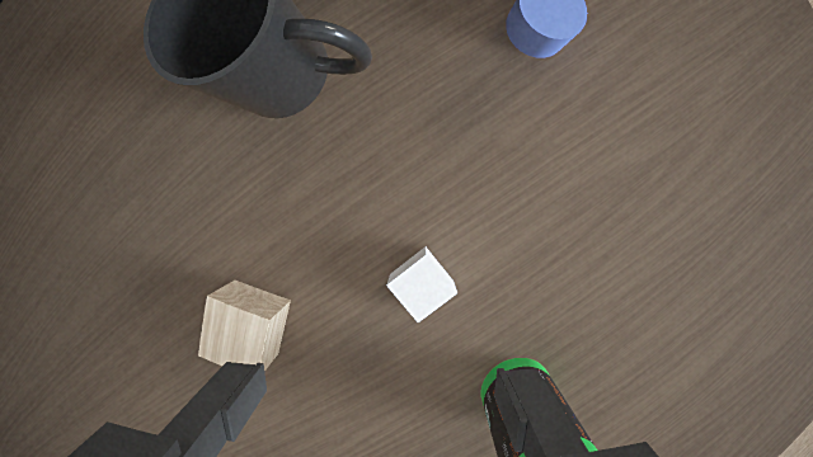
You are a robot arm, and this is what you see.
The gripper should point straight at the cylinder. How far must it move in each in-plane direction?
Right: 3.5 inches, then up: 6.0 inches.
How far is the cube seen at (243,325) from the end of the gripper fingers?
~5.9 inches.
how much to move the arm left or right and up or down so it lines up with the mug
Left: 2.3 inches, then up: 4.4 inches.
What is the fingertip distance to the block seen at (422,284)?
~5.0 inches.
